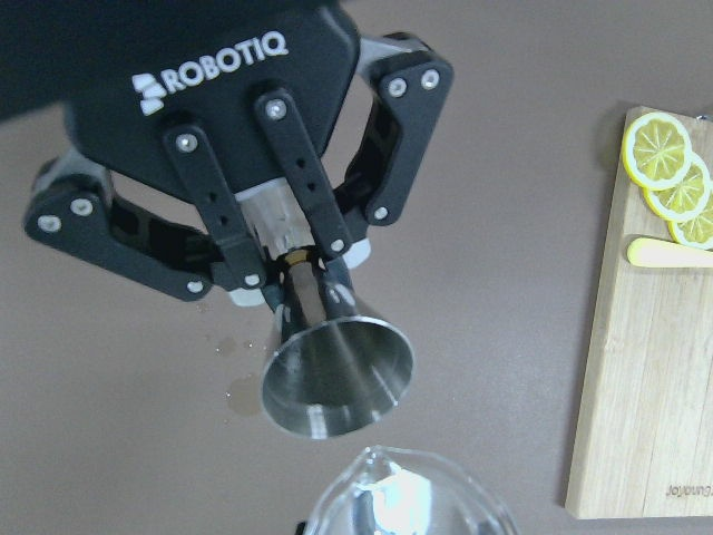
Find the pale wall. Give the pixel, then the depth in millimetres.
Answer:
not found
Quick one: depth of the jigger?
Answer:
around 179 millimeters
